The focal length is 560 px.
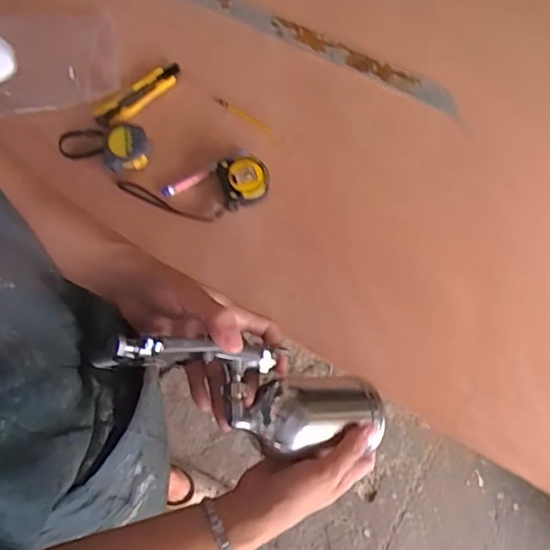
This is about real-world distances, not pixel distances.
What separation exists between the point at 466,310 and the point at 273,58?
1.539 ft

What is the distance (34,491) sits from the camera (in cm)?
36.2

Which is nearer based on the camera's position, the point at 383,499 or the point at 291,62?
the point at 291,62

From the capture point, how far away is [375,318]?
0.75 m

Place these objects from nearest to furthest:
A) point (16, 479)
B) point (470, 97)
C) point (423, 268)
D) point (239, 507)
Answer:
point (16, 479) < point (239, 507) < point (423, 268) < point (470, 97)

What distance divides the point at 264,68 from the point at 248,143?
12.8cm

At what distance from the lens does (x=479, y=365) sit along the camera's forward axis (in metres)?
0.73

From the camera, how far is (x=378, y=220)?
780mm

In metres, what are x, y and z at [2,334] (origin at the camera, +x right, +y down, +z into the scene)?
(-0.185, 0.040, 0.380)

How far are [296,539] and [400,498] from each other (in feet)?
0.90

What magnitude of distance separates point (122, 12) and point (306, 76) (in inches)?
11.93

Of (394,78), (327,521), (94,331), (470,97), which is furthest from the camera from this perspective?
(327,521)

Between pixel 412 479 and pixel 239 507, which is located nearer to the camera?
pixel 239 507

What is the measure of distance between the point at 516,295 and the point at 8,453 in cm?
63.9

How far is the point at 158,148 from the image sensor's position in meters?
0.80

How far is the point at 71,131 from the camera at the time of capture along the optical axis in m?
0.78

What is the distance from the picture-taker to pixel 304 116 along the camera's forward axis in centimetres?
82.8

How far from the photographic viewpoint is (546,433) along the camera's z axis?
71.1cm

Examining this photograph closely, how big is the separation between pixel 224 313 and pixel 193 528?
0.18 meters

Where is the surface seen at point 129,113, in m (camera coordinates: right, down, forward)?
(-0.211, -0.234, 0.811)

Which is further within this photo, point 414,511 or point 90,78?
point 414,511

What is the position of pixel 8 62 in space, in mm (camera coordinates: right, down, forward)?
(-208, -166, 437)

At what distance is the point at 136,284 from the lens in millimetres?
471
